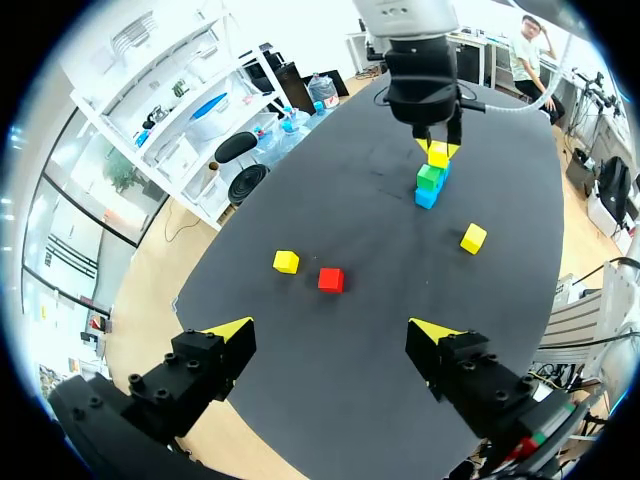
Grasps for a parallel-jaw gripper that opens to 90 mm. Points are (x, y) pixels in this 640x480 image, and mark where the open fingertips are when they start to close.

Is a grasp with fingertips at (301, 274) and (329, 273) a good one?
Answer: No

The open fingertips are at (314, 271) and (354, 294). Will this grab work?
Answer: Yes

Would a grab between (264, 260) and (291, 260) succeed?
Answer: No

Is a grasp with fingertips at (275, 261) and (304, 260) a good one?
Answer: Yes

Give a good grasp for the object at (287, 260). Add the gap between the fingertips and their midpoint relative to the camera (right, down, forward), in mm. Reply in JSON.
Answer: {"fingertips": [[272, 261], [306, 268]], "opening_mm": 72, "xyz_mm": [-72, 36, 362]}

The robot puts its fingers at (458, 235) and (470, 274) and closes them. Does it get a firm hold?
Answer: No

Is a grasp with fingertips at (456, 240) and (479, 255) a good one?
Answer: Yes

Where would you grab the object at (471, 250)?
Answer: [[458, 233], [484, 249]]

